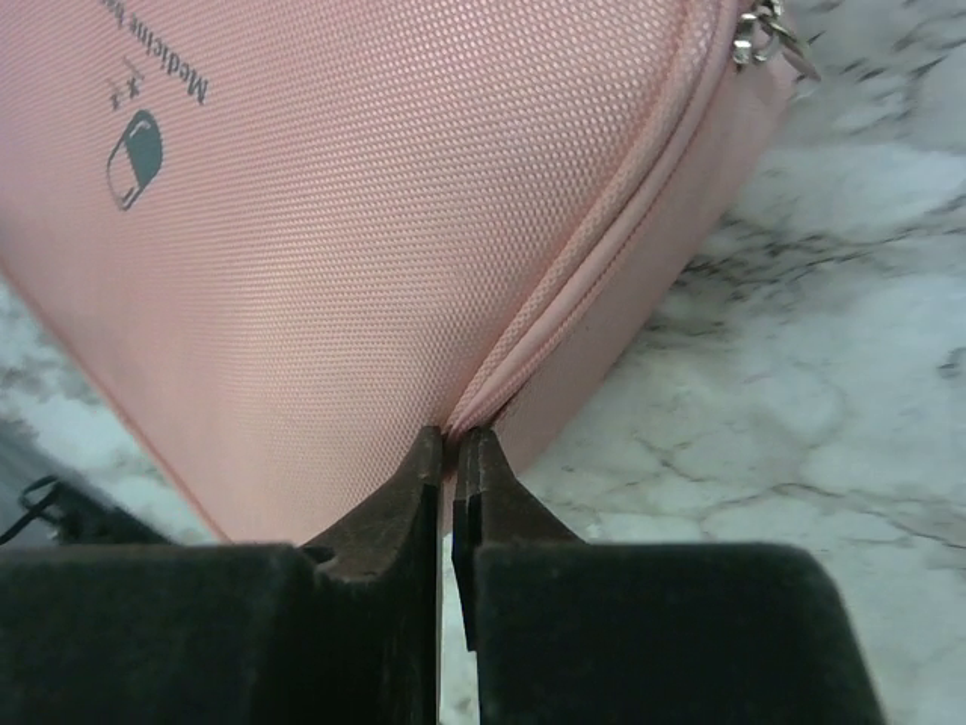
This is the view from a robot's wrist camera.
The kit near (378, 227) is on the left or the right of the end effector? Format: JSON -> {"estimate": "left"}
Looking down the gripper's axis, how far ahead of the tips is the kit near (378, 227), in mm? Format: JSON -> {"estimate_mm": 28}
